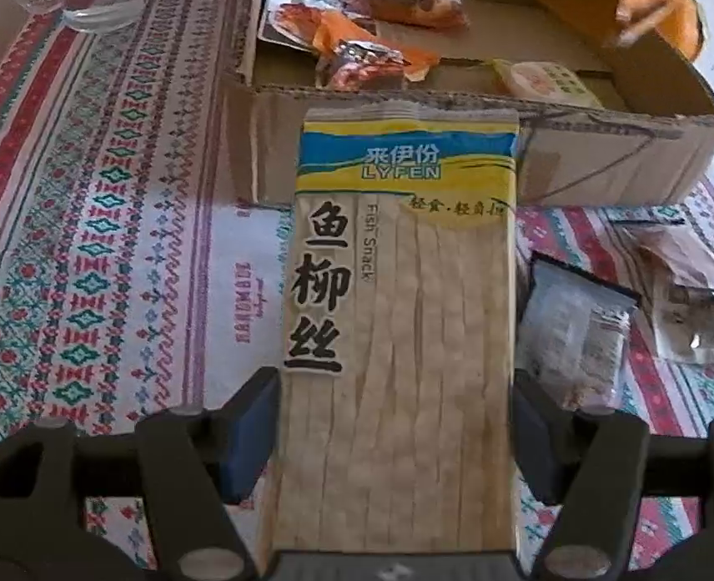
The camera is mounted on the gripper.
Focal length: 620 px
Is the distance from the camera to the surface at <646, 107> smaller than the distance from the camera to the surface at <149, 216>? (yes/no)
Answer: no
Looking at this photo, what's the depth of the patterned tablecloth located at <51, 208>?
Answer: about 27.3 cm
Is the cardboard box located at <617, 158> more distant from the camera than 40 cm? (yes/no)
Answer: no
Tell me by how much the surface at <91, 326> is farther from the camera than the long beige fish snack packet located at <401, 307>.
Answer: about 9.6 cm
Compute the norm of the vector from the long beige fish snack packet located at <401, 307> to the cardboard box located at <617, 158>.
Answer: about 19.4 cm
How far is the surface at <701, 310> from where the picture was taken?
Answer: about 27.2 cm
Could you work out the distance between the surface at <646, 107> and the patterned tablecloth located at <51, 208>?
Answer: about 35.3 cm
